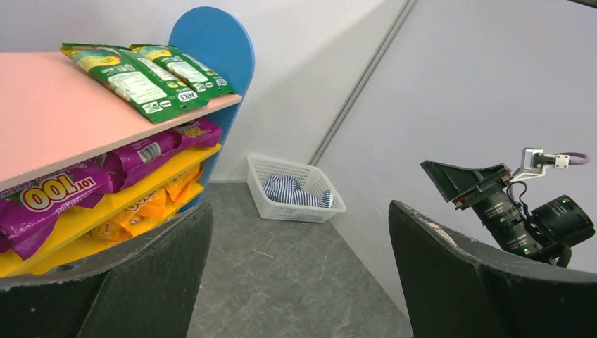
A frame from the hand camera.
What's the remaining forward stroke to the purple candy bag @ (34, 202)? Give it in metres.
about 0.094 metres
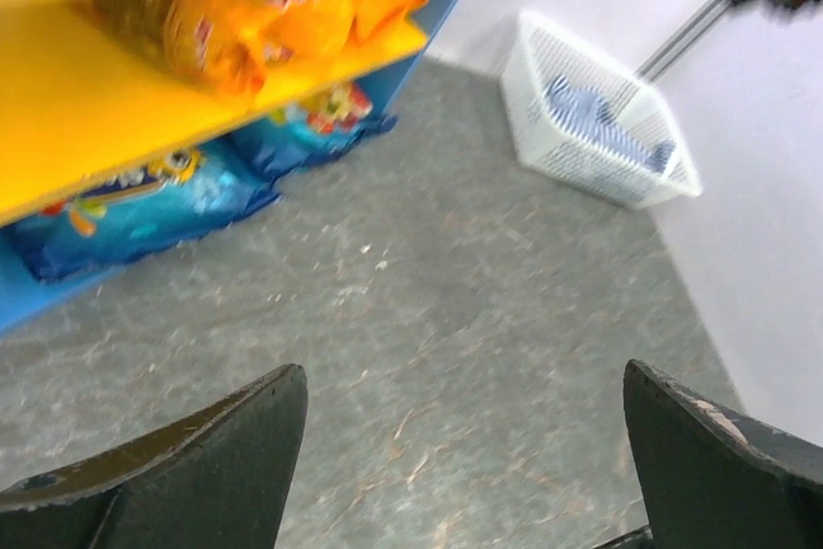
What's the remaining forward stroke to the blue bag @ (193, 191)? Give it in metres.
about 0.273 metres
